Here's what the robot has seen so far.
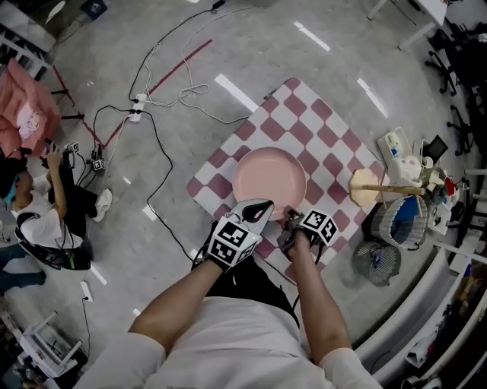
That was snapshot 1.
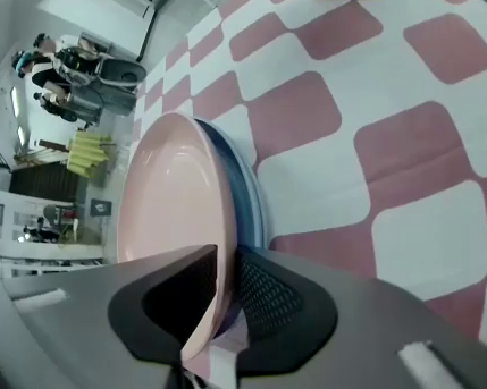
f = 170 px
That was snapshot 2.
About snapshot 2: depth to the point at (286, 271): 0.081 m.
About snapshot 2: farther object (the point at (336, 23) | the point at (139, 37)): The point at (139, 37).
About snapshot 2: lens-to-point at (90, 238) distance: 2.279 m.
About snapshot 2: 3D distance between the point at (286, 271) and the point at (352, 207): 0.076 m.
